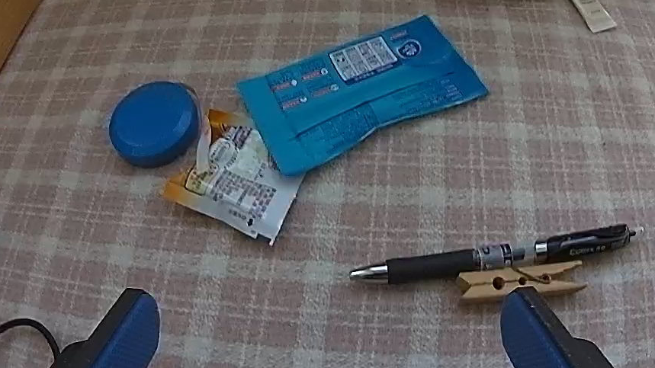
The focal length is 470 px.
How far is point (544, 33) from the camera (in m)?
0.271
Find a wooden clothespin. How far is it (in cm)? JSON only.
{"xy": [483, 285], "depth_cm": 19.1}
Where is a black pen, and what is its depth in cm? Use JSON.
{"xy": [594, 241], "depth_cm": 19.4}
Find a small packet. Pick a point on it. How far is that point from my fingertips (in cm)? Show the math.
Where the fingertips would meet: at (330, 283), depth ≈ 13.1 cm
Small packet: at (233, 182), depth ≈ 22.6 cm
Forward = object depth - fingertip depth = 22.6 - 13.1 = 9.5 cm
Right of the fingertips ≈ -4.8 cm
Down from the fingertips ≈ -2.4 cm
Straight-line distance = sqrt(forward^2 + right^2 + down^2) = sqrt(9.5^2 + (-4.8)^2 + (-2.4)^2) = 10.9 cm
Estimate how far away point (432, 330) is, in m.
0.192
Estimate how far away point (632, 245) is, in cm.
20.1
